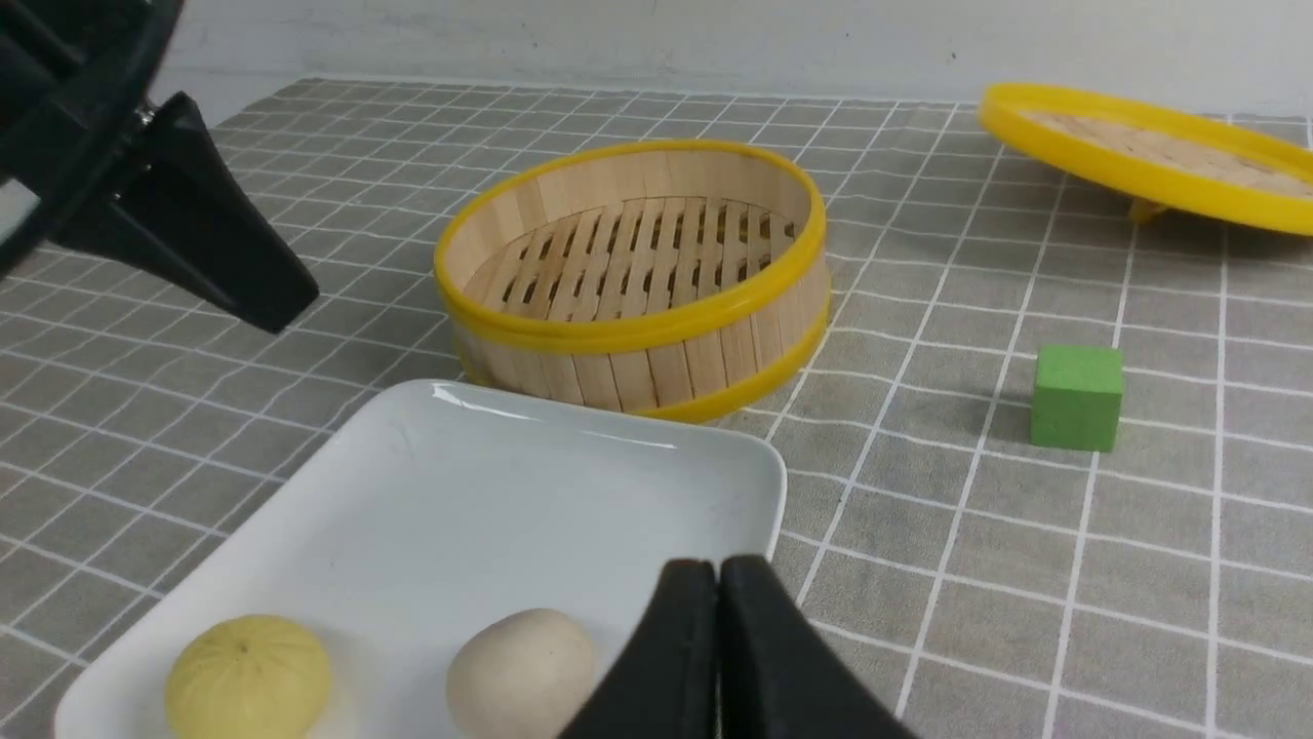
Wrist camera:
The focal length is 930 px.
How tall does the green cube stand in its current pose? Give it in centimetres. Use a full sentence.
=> As it sits, the green cube is 3.4cm tall.
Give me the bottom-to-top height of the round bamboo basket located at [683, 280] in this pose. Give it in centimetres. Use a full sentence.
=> As it sits, the round bamboo basket located at [683, 280] is 7.2cm tall.
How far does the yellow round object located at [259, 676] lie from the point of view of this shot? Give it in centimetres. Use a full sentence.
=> Along the camera's viewing axis, the yellow round object located at [259, 676] is 32.6cm out.
